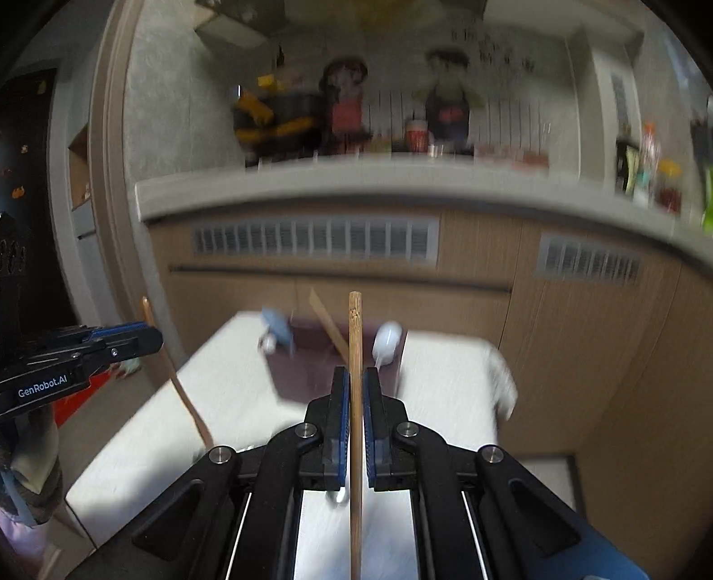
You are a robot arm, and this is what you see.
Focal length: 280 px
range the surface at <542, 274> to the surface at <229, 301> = 0.715 metres
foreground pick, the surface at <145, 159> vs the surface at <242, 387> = the surface at <242, 387>
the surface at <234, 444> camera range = 0.306 metres
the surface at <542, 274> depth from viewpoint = 0.436 metres
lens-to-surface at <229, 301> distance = 0.664 metres
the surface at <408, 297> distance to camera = 0.533 metres
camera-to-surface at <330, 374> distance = 0.332 metres
